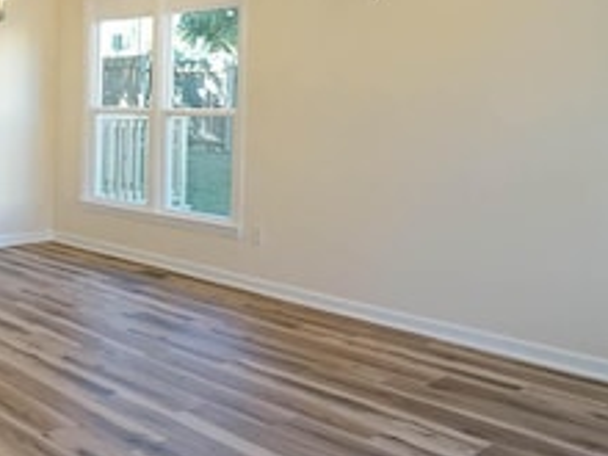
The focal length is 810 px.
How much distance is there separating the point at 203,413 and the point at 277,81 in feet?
8.33

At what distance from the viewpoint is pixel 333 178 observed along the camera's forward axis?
5.04 meters

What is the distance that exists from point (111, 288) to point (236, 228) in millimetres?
932

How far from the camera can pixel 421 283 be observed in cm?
475

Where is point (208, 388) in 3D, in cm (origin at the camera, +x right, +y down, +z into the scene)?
(-44, 69, 363)

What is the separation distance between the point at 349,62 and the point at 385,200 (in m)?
0.84

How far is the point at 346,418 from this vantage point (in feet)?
11.3

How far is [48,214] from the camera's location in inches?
270

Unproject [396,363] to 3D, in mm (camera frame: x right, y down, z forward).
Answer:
(399, 630, 4205)

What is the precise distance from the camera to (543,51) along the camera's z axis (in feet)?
13.9

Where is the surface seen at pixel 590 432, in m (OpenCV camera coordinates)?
(1.04, 0.76, 3.56)

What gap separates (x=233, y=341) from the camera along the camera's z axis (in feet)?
14.3

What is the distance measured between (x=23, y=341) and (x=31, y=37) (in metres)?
3.42

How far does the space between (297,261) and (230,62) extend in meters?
1.43

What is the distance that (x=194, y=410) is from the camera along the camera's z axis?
3367mm

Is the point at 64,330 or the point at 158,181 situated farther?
the point at 158,181

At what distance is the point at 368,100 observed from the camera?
4.84 metres

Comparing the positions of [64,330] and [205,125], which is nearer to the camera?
[64,330]

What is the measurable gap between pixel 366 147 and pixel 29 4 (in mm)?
3377

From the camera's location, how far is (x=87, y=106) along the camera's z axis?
21.3 feet
